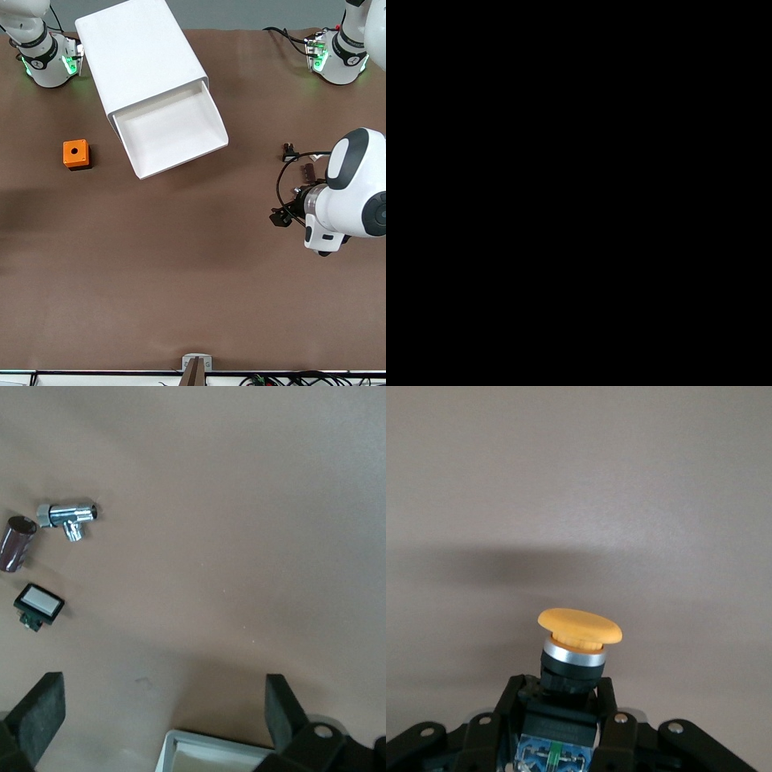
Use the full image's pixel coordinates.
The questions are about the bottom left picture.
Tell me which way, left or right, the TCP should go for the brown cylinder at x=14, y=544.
left
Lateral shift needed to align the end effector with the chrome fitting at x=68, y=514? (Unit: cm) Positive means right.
-10.8
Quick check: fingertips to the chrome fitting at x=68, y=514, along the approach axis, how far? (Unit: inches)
7.5
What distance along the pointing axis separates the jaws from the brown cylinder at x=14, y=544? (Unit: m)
0.204
